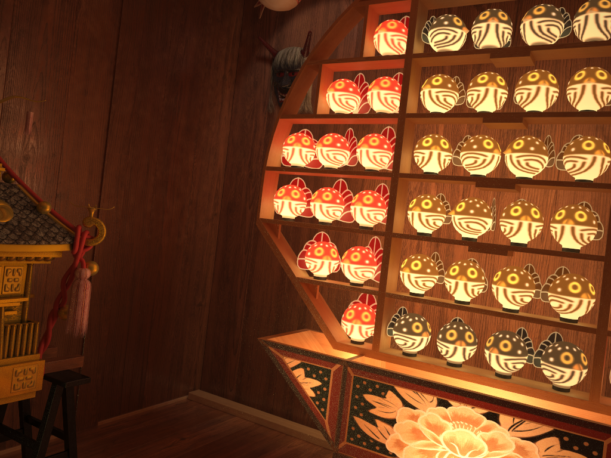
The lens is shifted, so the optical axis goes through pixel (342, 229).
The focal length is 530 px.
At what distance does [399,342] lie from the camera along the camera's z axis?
1894mm

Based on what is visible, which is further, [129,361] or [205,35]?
[205,35]

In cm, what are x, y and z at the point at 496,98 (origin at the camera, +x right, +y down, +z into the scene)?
(52, -44, 179)

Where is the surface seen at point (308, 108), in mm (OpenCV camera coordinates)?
(-184, -657, 2881)

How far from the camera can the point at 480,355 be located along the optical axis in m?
2.37

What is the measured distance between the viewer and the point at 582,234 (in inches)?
63.9

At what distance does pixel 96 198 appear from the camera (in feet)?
7.98

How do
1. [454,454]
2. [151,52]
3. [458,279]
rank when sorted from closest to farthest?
1. [454,454]
2. [458,279]
3. [151,52]

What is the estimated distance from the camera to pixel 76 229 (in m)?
1.76

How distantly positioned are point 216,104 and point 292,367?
173 centimetres

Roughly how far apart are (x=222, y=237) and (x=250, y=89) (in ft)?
2.92

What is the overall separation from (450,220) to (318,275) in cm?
57

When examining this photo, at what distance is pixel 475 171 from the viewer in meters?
1.82

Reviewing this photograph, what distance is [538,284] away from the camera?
1767 millimetres

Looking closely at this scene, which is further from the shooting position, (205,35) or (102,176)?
(205,35)

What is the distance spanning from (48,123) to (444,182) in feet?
5.41

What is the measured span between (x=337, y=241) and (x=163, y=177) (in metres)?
0.97

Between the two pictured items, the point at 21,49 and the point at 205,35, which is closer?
the point at 21,49

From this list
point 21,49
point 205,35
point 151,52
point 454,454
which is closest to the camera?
point 454,454

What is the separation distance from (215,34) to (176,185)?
0.89 meters

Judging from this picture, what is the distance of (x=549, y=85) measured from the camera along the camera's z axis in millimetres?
1700

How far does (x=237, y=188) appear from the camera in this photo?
3.11m

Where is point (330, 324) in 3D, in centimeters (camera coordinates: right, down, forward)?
(-5, 37, 207)
